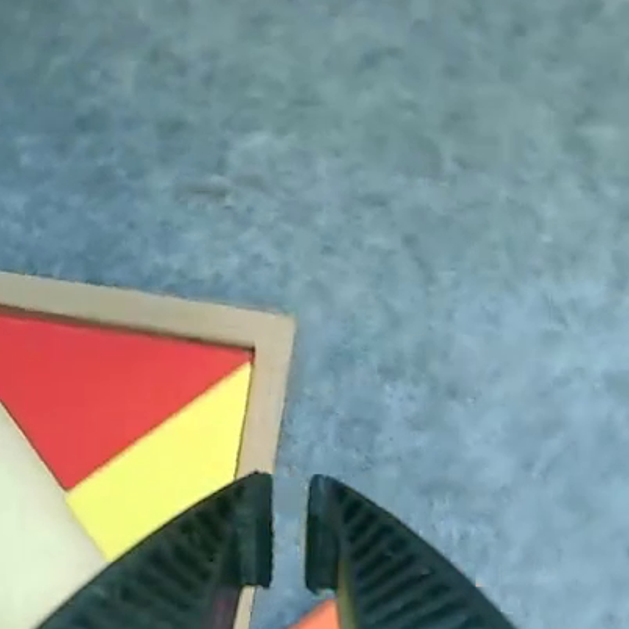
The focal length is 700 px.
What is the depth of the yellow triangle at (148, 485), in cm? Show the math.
Actual size: about 5.6 cm
Edges: (87, 529), (243, 418)
Size in pixels = sqrt((243 - 87)^2 + (529 - 418)^2) = 191 px
Distance = focal length * actual size / size in pixels = 700 * 5.6 / 191 = 20.5 cm
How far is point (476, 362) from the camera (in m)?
0.206
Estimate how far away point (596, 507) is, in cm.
20.4
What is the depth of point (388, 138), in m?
0.208
